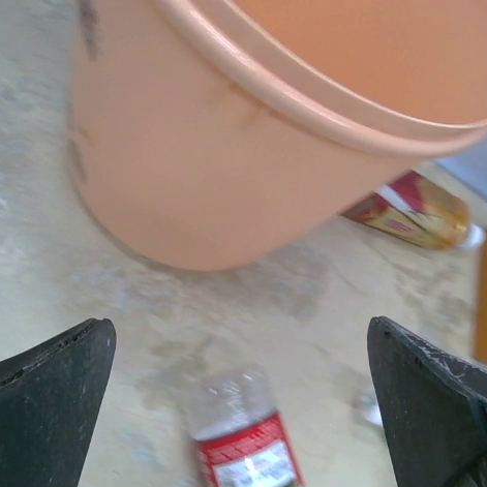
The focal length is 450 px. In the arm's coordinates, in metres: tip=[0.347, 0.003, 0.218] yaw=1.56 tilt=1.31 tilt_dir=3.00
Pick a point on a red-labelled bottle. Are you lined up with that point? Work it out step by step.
Red-labelled bottle: pixel (246, 459)
Where the gripper would land if lowered vertically: (116, 395)
Offset right in the image ~ 0.076 m
Offset up in the image ~ -0.042 m
Image right, in the arm's axes = (cos(yaw), sin(yaw)) = (cos(1.56), sin(1.56)) = (0.011, 1.000)
Image up, in the arm's axes = (-sin(yaw), cos(yaw)) = (-1.000, 0.011)
Move = offset right * image right + offset up * image up = 0.076 * (0.011, 1.000) + (-0.042) * (-1.000, 0.011) = (0.043, 0.076) m
Target = tip + move = (0.347, 0.003) + (0.043, 0.076) = (0.390, 0.079) m
Distance to move = sqrt(0.043**2 + 0.076**2) = 0.087 m
Lined up (within 0.02 m)? 0.087 >= 0.02, so no
